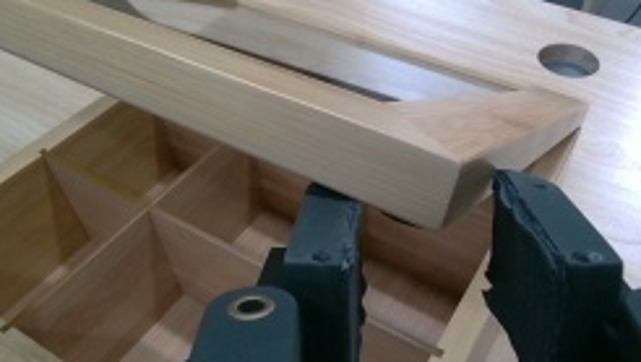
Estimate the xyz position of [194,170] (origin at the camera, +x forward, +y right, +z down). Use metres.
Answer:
(0.268, -0.057, -0.005)

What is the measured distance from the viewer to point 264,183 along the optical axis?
0.319m

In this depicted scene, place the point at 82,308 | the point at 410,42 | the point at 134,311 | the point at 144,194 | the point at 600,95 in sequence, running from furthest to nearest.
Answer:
the point at 410,42 > the point at 600,95 > the point at 144,194 > the point at 134,311 > the point at 82,308

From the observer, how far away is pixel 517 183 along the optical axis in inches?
3.56

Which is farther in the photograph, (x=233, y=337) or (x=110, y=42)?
(x=110, y=42)

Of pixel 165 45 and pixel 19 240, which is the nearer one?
pixel 165 45

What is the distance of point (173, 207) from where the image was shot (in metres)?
0.264

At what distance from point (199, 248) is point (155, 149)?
116 millimetres

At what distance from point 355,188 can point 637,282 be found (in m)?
0.263

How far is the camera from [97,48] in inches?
4.30

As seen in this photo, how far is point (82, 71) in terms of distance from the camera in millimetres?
116

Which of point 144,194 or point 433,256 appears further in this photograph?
point 144,194

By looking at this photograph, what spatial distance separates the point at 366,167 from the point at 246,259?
0.487ft

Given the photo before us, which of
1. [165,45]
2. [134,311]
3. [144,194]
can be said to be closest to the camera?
[165,45]

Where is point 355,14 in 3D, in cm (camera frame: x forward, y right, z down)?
(50.8, 3.3, -15.0)

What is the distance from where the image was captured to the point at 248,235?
32.4cm

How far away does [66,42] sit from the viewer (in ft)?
0.377

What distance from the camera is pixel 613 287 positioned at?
67mm

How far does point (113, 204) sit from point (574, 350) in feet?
0.783

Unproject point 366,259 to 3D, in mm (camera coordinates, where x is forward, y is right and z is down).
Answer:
(312, 26, 43)

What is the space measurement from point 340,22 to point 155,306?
0.310 m

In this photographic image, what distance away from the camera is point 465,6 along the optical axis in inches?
20.05

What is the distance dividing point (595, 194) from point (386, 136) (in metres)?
0.298
